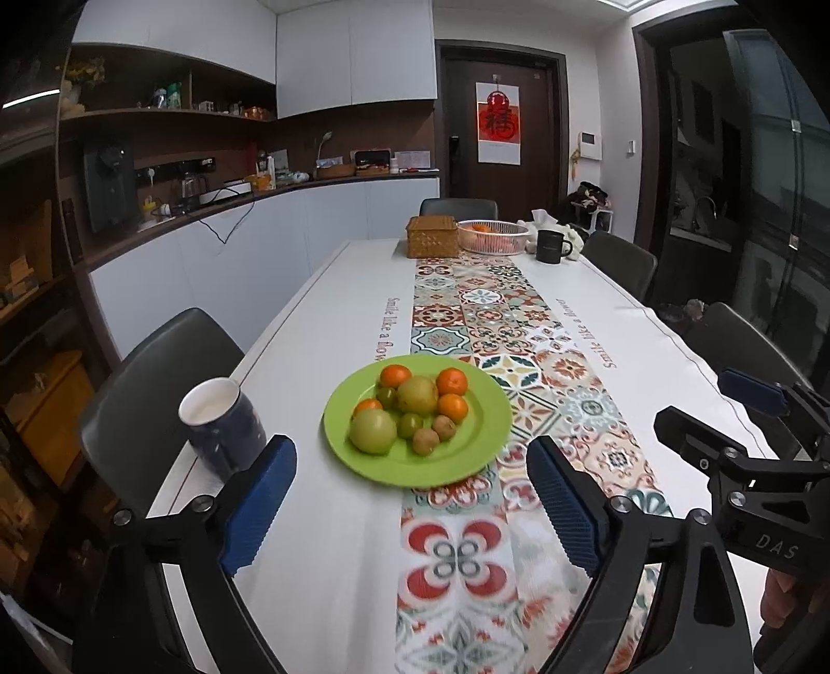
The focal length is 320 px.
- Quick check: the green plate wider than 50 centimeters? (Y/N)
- N
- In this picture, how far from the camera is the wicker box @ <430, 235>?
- 90.9 centimeters
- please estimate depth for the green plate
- 33.4 centimeters
